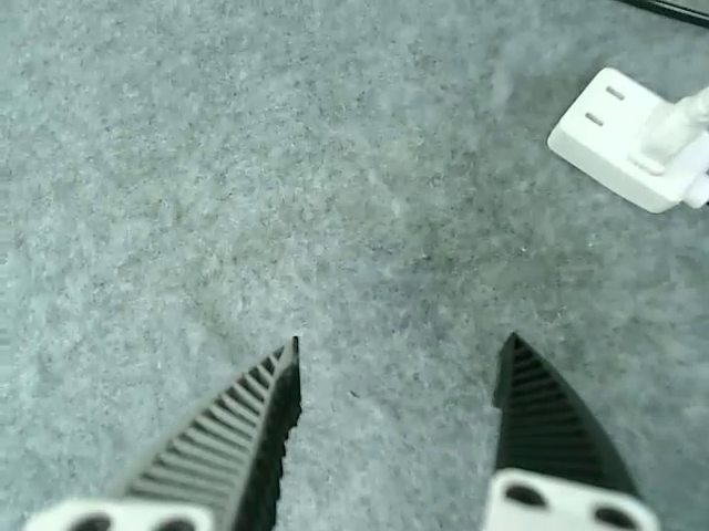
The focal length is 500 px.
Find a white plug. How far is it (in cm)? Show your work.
Pixel: (604, 135)
Endpoints: (621, 194), (649, 91)
Span in the image = sqrt((649 - 621)^2 + (194 - 91)^2) = 107 px
Real span: about 3.6 cm
Distance = focal length * real span / span in the image = 500 * 3.6 / 107 = 16.8 cm
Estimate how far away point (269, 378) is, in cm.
11.0
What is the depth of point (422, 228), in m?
0.202
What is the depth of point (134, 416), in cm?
21.2
